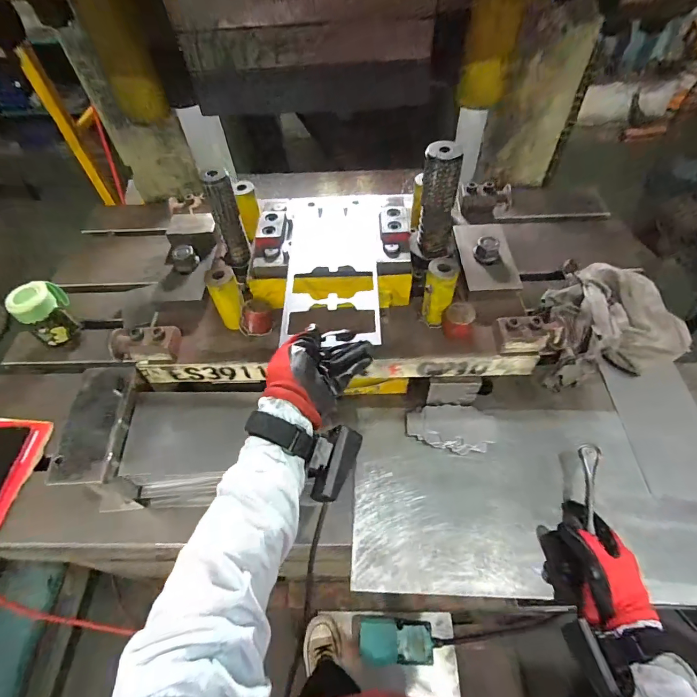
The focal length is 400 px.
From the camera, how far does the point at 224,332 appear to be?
613 millimetres

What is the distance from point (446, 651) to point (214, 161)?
1.467m

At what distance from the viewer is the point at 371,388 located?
24.88 inches

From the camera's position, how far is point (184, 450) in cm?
57.0

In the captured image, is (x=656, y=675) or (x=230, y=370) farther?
(x=230, y=370)

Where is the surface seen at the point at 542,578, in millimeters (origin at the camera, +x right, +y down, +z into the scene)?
(249, 295, 514)

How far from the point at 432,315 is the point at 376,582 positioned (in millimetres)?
361

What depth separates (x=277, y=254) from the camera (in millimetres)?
567

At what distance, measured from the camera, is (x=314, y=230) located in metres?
0.595

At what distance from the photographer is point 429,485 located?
0.591 m

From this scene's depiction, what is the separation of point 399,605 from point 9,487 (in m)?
1.054

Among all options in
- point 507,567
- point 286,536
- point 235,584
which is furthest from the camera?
point 507,567

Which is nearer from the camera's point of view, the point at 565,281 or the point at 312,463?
the point at 312,463

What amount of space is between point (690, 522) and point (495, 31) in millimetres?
643

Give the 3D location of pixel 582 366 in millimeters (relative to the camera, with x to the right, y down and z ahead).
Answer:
(399, 31, 683)

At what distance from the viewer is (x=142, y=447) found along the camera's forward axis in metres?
0.550

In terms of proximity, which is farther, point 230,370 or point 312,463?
point 230,370

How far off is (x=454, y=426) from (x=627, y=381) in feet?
1.062

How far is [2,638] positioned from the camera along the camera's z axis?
3.528 feet

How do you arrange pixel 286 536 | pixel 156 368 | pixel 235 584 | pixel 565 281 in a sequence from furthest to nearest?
1. pixel 565 281
2. pixel 156 368
3. pixel 286 536
4. pixel 235 584

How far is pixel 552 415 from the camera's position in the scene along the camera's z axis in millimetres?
626

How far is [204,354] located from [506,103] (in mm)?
804

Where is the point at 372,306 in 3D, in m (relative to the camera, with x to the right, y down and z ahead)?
(0.030, -0.053, 0.500)
